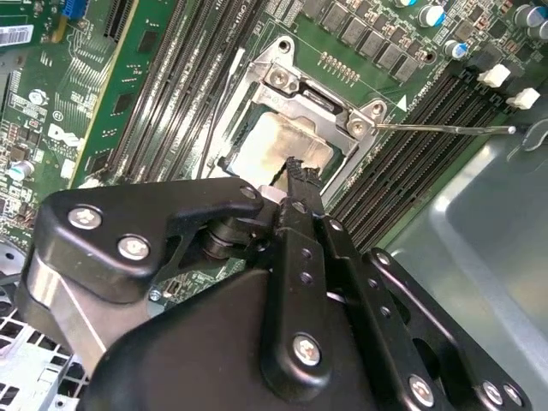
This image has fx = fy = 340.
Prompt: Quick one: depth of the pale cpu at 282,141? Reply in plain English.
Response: The pale cpu at 282,141 sits 17.3 cm from the camera.

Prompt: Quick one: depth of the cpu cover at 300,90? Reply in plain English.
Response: The cpu cover at 300,90 sits 16.6 cm from the camera.

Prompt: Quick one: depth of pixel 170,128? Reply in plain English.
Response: Pixel 170,128 sits 17.4 cm from the camera.

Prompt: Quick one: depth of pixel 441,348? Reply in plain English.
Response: Pixel 441,348 sits 9.5 cm from the camera.

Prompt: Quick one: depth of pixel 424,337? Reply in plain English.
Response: Pixel 424,337 sits 9.9 cm from the camera.

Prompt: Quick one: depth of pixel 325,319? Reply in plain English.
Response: Pixel 325,319 sits 7.2 cm from the camera.

